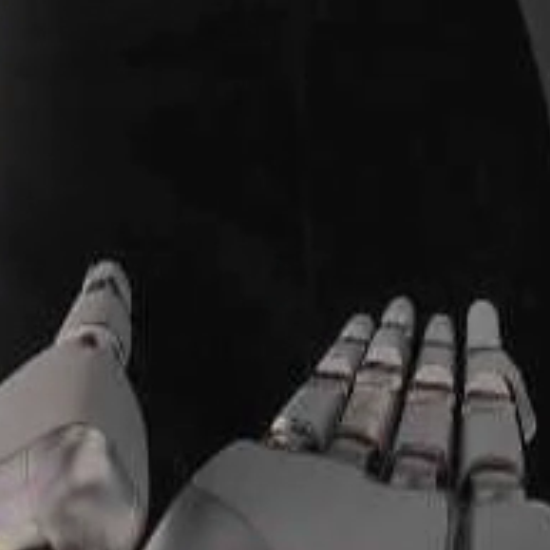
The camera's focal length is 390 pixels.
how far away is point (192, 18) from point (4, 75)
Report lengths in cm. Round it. 75cm.
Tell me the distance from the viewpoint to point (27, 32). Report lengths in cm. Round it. 103cm.
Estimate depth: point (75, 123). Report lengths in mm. 921mm.
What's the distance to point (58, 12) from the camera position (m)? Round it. 1.00m.
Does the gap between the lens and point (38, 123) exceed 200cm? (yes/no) No.
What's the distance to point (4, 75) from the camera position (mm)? 1043mm.
